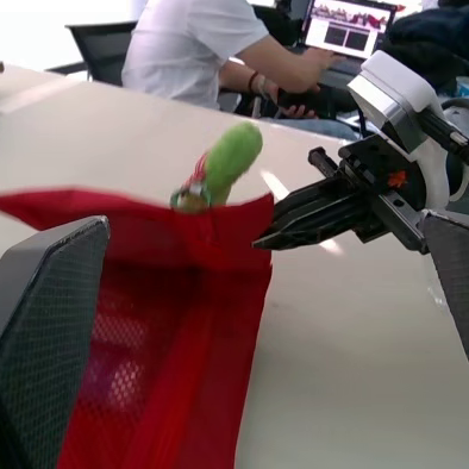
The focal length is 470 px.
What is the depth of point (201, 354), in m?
0.298
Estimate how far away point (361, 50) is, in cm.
156.2
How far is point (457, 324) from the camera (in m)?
0.091
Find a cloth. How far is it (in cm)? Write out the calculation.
Pixel: (199, 22)
Edges: (141, 15), (242, 50)
Apparent span = sqrt((242 - 141)^2 + (50 - 15)^2) = 107 px
True span: about 23.9 cm
Distance = focal length * true span / apparent span = 470 * 23.9 / 107 = 105.0 cm
